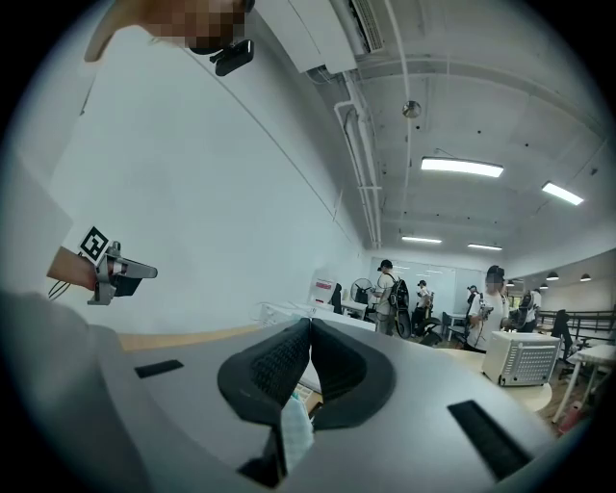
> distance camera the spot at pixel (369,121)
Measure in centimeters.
I'd estimate 141.8cm.
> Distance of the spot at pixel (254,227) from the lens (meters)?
Roughly 1.012m.
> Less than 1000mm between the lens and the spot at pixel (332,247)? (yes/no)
no
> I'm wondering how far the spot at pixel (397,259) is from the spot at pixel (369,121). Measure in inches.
Close to 176.7in.
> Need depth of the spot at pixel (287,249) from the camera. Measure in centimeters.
Around 138.1cm.
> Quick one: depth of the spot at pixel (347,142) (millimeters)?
1502mm, roughly.
